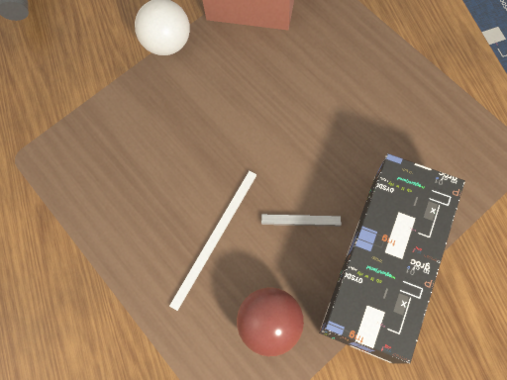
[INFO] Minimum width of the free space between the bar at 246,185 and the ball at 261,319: 5.5 cm
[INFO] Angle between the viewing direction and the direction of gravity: 19 deg
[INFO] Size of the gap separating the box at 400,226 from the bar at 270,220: 1.5 cm
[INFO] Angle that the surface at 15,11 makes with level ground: 90 deg
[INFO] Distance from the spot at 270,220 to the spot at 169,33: 21.3 cm
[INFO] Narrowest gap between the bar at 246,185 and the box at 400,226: 10.8 cm
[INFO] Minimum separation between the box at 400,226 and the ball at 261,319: 1.5 cm
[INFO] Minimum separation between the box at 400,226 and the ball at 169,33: 23.9 cm
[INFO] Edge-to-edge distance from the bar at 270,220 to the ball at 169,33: 19.6 cm
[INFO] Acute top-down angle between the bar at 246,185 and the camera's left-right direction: 61 deg
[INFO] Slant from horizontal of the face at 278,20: 90 deg
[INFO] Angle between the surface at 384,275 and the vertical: 90 deg
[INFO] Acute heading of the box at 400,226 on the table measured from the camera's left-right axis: 68 deg
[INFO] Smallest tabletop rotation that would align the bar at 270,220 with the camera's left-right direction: 2 deg
